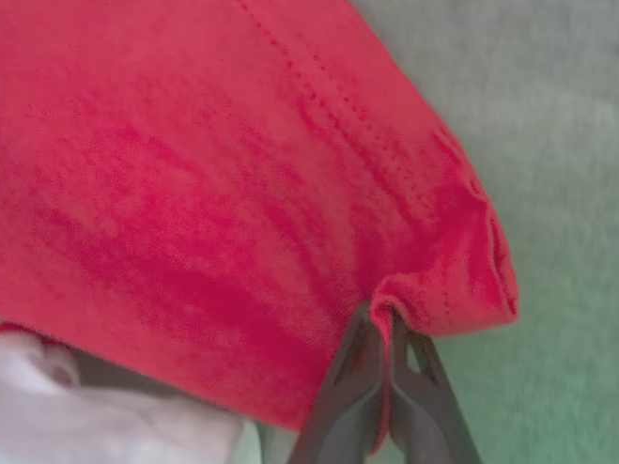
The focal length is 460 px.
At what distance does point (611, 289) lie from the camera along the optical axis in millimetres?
96

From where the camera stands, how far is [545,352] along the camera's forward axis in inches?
3.94

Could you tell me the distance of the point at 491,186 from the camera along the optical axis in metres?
0.100

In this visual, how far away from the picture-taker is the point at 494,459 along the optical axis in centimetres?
10.5

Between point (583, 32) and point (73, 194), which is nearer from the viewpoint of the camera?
point (583, 32)

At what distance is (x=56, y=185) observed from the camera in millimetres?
122

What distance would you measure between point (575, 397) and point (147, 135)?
11.8 centimetres

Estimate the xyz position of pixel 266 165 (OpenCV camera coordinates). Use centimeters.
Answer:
(-1.0, -1.6, 11.3)

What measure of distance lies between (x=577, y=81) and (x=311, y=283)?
75mm

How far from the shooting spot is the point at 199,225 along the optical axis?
11.7 centimetres

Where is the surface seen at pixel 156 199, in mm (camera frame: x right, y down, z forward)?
(-36, -8, 120)

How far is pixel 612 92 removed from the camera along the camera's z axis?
3.69 inches

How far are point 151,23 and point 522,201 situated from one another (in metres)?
0.095

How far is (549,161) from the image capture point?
9.7 cm

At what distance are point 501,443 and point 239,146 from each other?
93 millimetres

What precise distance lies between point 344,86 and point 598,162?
0.194ft

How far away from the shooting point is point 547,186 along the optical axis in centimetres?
9.8

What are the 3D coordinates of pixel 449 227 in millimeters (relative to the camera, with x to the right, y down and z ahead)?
(31, -1, 101)

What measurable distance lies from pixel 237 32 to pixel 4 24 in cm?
5.6

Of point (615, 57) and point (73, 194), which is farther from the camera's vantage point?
point (73, 194)

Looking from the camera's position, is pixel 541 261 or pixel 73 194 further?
pixel 73 194
